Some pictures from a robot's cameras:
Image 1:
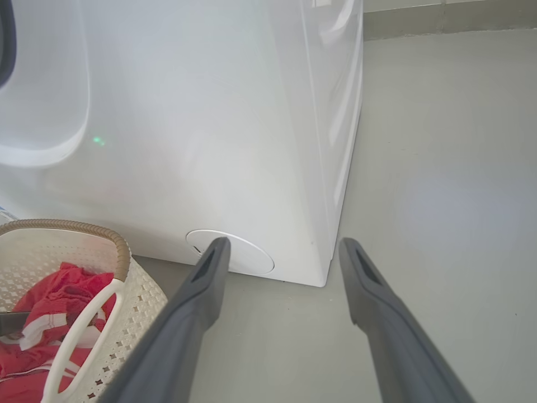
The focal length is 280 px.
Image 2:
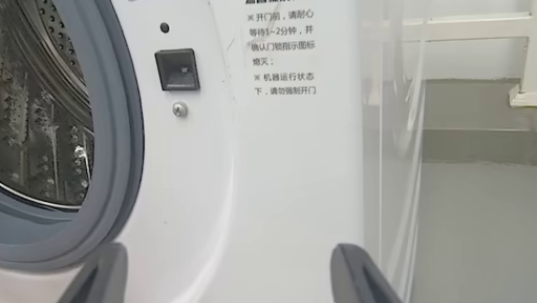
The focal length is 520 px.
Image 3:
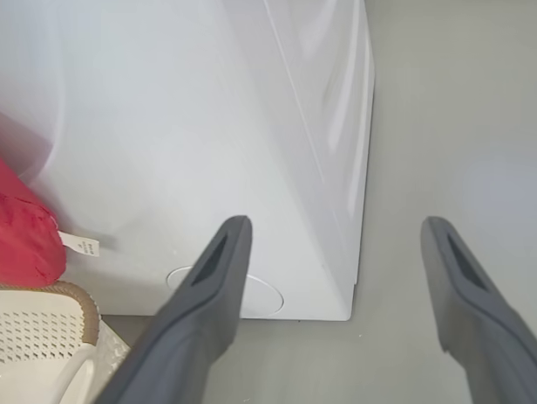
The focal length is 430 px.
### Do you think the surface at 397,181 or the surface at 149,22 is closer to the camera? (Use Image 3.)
surface at 149,22

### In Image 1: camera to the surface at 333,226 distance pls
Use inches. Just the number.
12.4

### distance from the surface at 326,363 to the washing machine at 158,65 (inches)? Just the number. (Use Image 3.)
11.2

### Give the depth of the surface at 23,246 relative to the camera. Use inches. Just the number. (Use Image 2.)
14.5

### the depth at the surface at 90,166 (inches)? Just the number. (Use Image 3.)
10.7

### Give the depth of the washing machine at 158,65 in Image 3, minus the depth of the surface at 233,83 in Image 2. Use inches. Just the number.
-1.3

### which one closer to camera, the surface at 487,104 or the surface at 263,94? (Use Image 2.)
surface at 263,94

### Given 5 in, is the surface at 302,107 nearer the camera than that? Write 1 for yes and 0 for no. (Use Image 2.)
0

